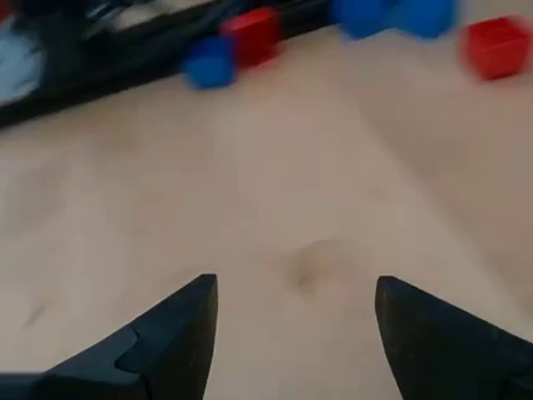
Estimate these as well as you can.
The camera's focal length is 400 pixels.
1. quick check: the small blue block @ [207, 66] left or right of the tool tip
Easy: left.
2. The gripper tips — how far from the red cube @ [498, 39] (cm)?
22.1 centimetres, roughly.
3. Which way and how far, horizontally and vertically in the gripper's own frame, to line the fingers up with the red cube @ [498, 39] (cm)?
Move the gripper 12.8 centimetres right and 8.0 centimetres up.
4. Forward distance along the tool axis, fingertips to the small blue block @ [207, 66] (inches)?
Around 8.2 inches forward.
